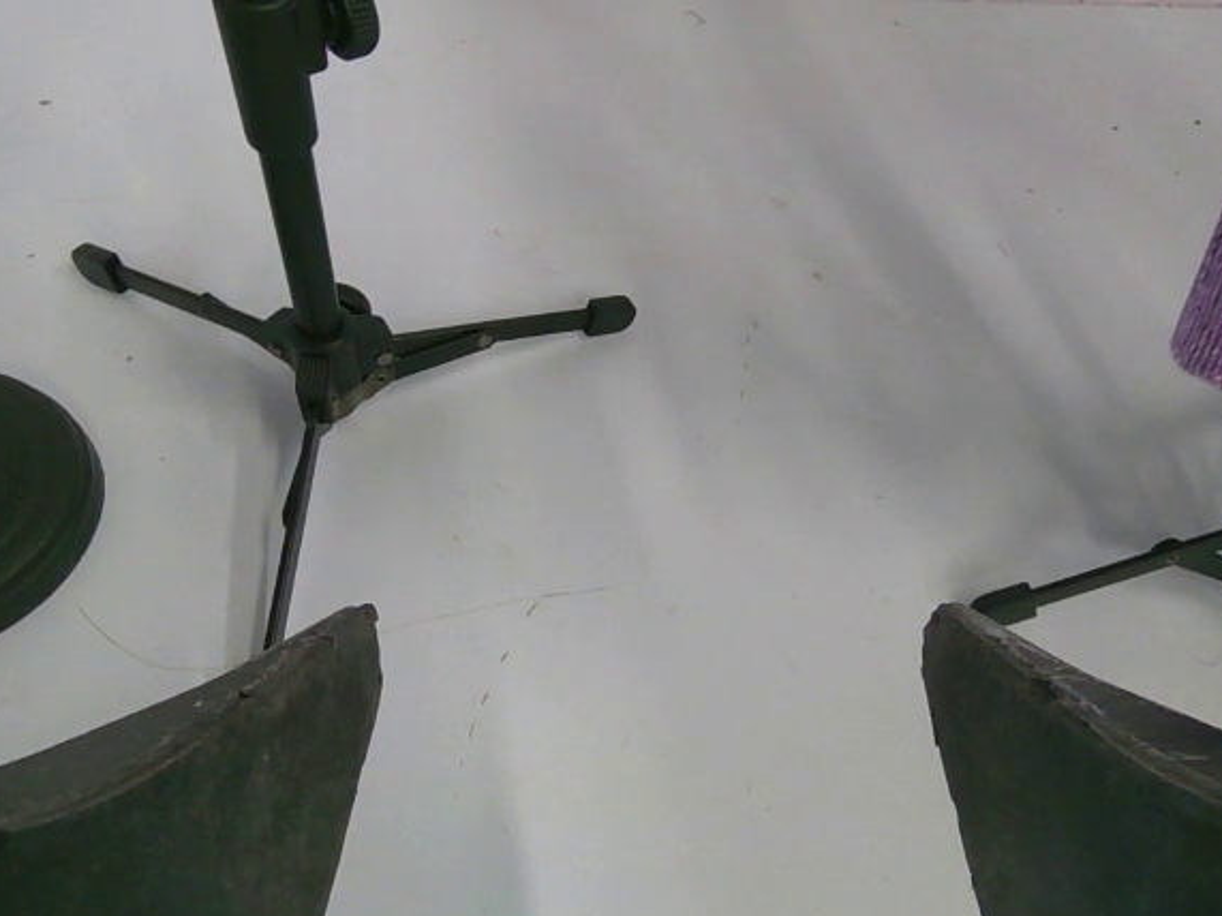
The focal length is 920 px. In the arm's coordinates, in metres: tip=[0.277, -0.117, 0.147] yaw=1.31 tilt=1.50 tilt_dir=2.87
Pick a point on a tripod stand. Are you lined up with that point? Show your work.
Tripod stand: at (337, 343)
Spot straight below the gripper: (586, 868)
Offset right in the picture ≈ -0.092 m
Offset up in the picture ≈ 0.151 m
Picture right, in the arm's axes = (cos(yaw), sin(yaw)) = (cos(1.31), sin(1.31)) = (0.258, 0.966)
Picture up, in the arm's axes = (-sin(yaw), cos(yaw)) = (-0.966, 0.258)
Move = offset right * picture right + offset up * picture up = -0.092 * (0.258, 0.966) + 0.151 * (-0.966, 0.258) = (-0.170, -0.050) m
New position = tip + move = (0.277, -0.117) + (-0.170, -0.050) = (0.107, -0.167) m
Length of the move = sqrt((-0.170)^2 + (-0.050)^2) = 0.177 m
Lined up (within 0.02 m)? 0.177 >= 0.02, so no
